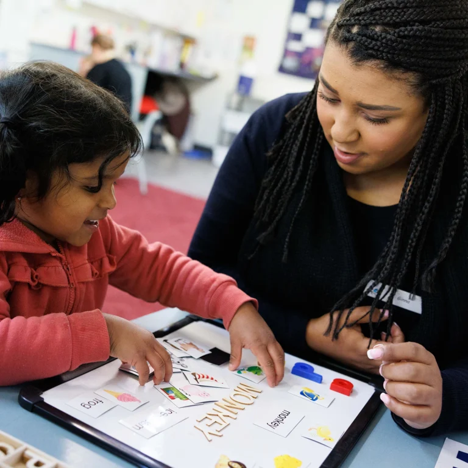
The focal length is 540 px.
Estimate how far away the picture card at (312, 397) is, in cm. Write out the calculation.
Endpoints: (292, 386), (332, 402)
Physical size ≈ 6.0 cm
Size in pixels = √((332 - 292)² + (402 - 386)²) = 43 px
Depth = focal length × physical size / size in pixels = 540 × 6.0 / 43 = 75.3 cm
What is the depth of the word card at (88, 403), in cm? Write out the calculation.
Endpoints: (67, 403), (116, 404)
Physical size ≈ 5.7 cm
Size in pixels = √((116 - 67)² + (404 - 403)²) = 49 px
Depth = focal length × physical size / size in pixels = 540 × 5.7 / 49 = 62.8 cm
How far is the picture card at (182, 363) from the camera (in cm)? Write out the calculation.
Endpoints: (170, 353), (192, 370)
Physical size ≈ 3.9 cm
Size in pixels = √((192 - 170)² + (370 - 353)²) = 28 px
Depth = focal length × physical size / size in pixels = 540 × 3.9 / 28 = 75.2 cm
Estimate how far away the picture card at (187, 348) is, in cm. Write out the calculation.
Endpoints: (167, 340), (210, 352)
Physical size ≈ 6.9 cm
Size in pixels = √((210 - 167)² + (352 - 340)²) = 45 px
Depth = focal length × physical size / size in pixels = 540 × 6.9 / 45 = 82.8 cm
